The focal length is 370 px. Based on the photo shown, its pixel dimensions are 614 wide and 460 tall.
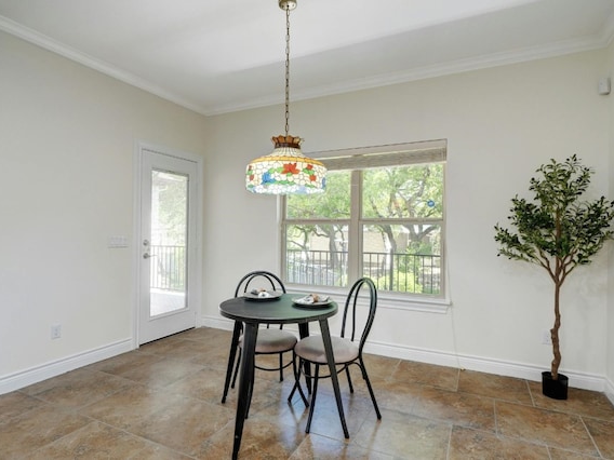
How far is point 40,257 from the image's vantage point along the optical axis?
2.88 meters

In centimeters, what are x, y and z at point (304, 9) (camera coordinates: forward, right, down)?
(248, -2, -149)

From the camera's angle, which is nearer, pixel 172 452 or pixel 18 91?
pixel 172 452

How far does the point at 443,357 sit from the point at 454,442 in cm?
126

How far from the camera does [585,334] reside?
2857mm

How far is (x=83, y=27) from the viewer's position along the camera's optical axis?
8.99ft

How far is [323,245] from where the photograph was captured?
3960 mm

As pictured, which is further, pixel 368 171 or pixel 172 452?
pixel 368 171

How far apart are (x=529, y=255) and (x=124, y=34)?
352cm

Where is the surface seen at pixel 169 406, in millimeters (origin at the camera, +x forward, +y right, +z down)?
(2504, -940, 1204)

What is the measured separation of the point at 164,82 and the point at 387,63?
2.21 m

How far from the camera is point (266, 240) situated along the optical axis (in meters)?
4.14

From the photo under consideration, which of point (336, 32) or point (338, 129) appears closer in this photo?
point (336, 32)

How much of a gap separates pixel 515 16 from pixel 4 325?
14.0ft

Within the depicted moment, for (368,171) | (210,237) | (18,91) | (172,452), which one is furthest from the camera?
(210,237)

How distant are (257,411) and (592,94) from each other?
3410 millimetres

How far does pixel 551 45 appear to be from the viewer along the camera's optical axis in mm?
2906

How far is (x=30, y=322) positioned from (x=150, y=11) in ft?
8.14

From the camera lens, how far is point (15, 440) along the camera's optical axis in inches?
82.5

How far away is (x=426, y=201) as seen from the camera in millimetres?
3503

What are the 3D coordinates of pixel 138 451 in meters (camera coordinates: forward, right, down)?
(2.00, -0.91, 1.21)

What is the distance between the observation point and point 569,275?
2.90m

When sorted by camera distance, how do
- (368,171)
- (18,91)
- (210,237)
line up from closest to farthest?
(18,91), (368,171), (210,237)
